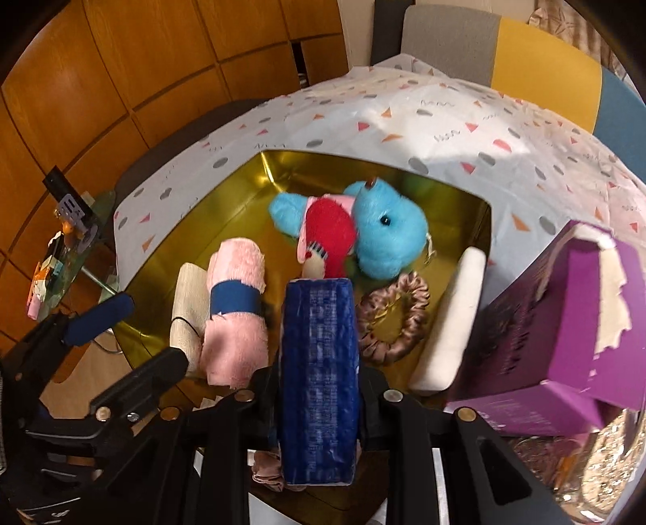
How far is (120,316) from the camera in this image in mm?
130

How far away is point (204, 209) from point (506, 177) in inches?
16.64

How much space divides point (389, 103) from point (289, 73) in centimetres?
87.8

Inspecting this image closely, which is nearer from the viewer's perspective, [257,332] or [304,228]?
[257,332]

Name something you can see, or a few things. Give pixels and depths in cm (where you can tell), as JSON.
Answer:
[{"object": "cream bandage roll", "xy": [185, 299], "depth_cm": 19.3}, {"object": "dark blue packet", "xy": [318, 364], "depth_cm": 8.4}, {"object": "white foam block", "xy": [456, 319], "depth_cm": 12.7}, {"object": "purple box", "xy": [565, 323]}, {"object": "cluttered glass side table", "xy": [68, 259]}, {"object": "gold tray", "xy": [169, 242], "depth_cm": 23.2}]

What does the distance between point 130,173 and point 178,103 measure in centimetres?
35.4

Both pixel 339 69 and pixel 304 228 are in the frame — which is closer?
pixel 304 228

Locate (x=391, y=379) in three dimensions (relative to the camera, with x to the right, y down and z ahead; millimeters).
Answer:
(55, 73, 169)

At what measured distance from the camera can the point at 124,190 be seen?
499 mm

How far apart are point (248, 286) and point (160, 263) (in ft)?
0.394

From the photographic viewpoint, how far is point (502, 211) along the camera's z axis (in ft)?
0.778

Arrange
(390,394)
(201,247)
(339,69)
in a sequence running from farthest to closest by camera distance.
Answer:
(339,69) > (201,247) > (390,394)

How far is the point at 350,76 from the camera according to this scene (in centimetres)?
65.6

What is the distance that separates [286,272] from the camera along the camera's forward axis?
0.238m

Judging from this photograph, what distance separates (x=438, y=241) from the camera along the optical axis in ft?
0.741

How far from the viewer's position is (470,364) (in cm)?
14.8

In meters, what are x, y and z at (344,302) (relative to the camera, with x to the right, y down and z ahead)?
(0.010, 0.008, 0.095)

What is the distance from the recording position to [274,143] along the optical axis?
1.287 feet
